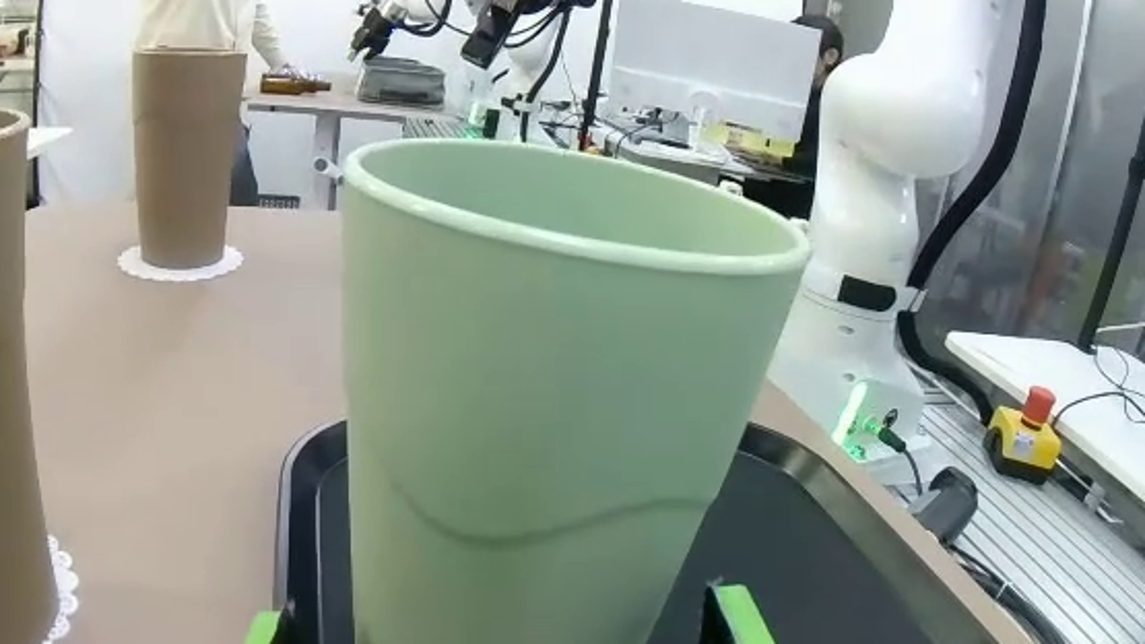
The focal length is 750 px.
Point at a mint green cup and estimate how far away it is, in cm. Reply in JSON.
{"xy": [555, 502], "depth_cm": 11.4}
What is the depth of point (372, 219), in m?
0.11
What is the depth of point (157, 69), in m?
0.42
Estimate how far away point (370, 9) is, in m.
1.92
